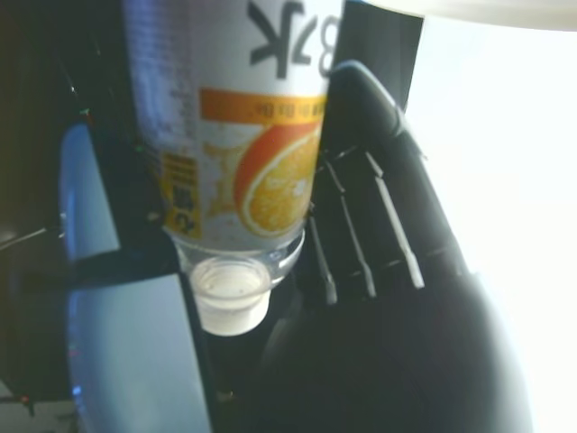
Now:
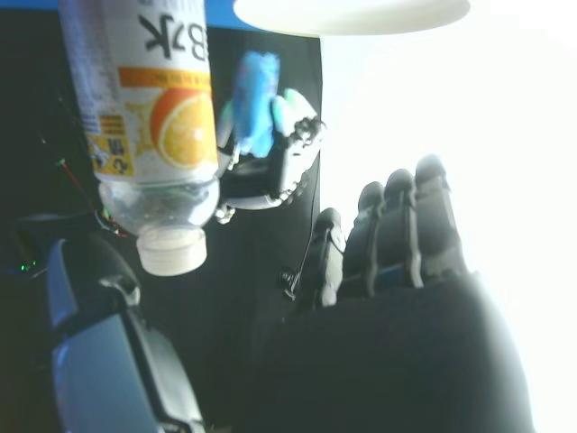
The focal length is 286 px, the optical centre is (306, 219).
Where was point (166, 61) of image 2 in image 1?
[277, 83]
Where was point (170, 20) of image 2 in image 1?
[299, 13]
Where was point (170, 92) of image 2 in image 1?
[274, 132]
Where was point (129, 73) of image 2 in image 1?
[216, 100]
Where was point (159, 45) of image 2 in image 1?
[271, 56]
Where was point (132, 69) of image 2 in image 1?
[222, 94]
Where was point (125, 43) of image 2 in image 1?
[218, 49]
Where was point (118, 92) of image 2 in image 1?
[195, 126]
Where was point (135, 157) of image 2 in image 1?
[206, 217]
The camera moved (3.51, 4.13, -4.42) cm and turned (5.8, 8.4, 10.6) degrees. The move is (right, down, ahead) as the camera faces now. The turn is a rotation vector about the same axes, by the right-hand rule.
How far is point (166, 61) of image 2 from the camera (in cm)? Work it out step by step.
In image 1: (277, 83)
Lens distortion: small
Corrected for the turn = (277, 83) rotated by (-5.8, -8.4, -10.6) degrees = (214, 125)
Parallax in y = 125 - 61 = 64 px
Pixels from centre = 125 - 219 = -94 px
Depth = (focal length * move down - pixels from centre * move ahead) / parallax = (286 * 4.13 - (-94) * (-4.42)) / 64 = (1181.18 - 415.48) / 64 = 765.7 / 64 = 12.0 cm
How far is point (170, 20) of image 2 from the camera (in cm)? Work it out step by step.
In image 1: (299, 13)
Lens distortion: too large to triangulate
Estimated depth ~ 10.9 cm
